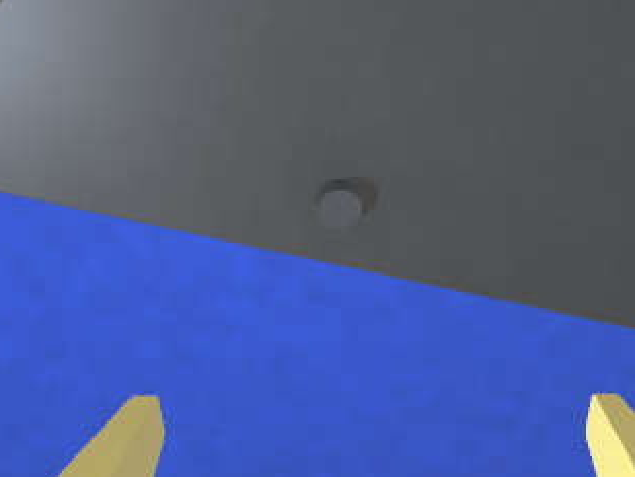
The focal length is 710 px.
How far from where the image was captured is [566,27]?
0.422 metres

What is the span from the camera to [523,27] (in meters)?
0.421

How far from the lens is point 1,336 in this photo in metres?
1.416

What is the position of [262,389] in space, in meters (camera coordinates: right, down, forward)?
(-0.118, 0.327, 1.529)

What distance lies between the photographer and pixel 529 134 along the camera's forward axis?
455 mm

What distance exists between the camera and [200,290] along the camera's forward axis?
139.4 centimetres

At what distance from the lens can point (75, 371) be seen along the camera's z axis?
147.0 centimetres

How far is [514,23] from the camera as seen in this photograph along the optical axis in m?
0.419

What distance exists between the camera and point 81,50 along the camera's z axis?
16.32 inches

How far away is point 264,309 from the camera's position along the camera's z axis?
142.5 centimetres
